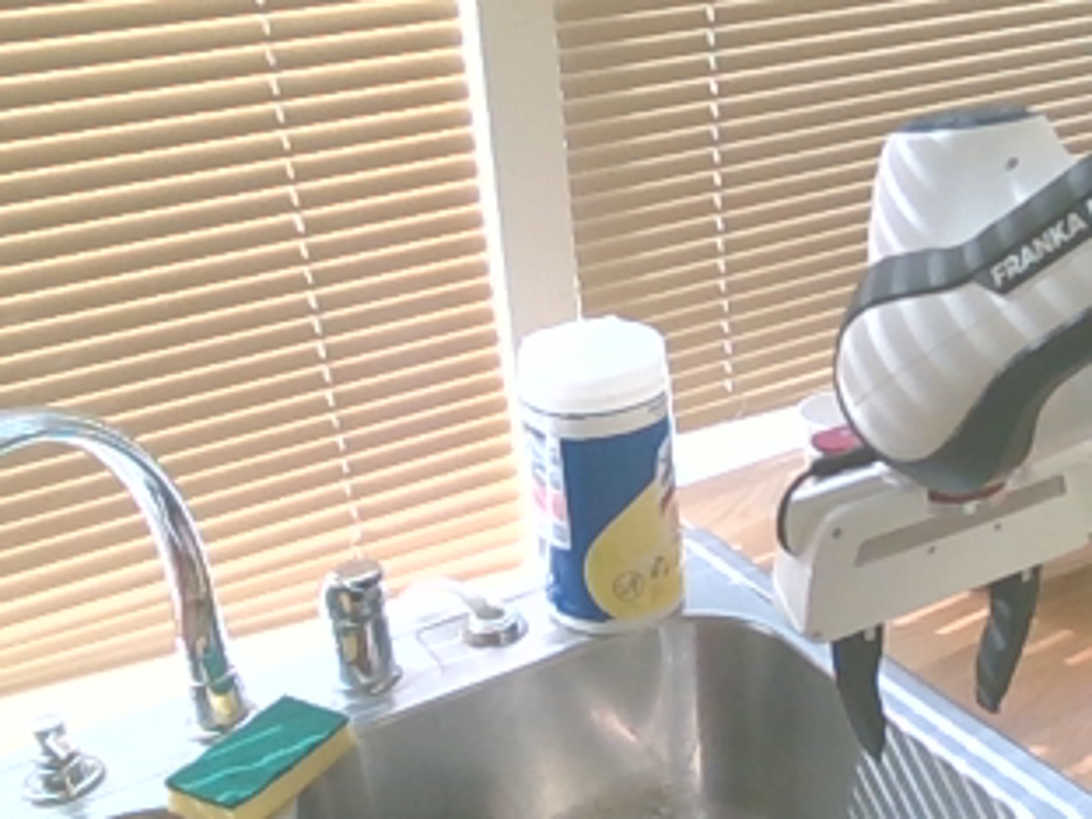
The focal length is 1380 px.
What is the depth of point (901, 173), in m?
0.640
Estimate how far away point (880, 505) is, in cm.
68.8
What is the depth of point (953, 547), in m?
0.724
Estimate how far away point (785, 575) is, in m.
0.698
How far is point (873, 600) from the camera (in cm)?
70.8
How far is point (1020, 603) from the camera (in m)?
0.777
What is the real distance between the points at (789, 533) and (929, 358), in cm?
18.0
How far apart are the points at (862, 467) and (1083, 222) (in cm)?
24.2
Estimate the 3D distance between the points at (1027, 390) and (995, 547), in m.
0.248
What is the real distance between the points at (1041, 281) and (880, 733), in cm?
34.8
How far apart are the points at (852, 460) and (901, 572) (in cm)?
7.0
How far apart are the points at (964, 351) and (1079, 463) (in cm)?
25.6
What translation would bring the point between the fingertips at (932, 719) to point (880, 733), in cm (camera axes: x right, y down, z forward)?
-3.5, 0.0, -3.4
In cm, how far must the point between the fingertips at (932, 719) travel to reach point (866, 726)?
5.4
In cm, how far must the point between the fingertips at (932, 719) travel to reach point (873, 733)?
5.4
